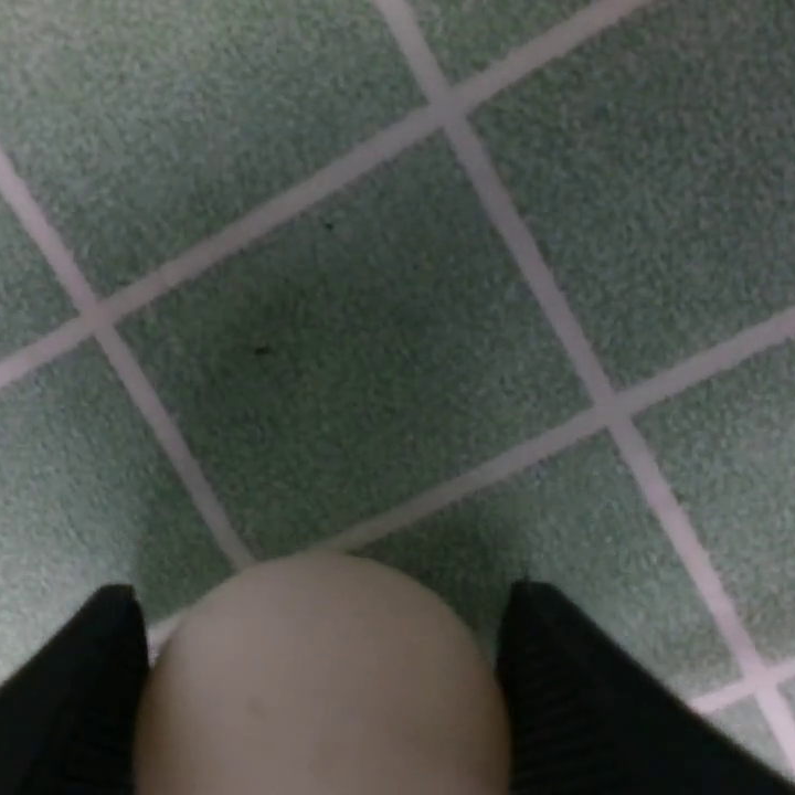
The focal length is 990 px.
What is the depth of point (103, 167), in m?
0.12
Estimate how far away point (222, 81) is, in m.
0.11
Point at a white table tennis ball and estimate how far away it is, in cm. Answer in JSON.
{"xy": [322, 693], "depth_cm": 9.4}
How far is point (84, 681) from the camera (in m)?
0.09
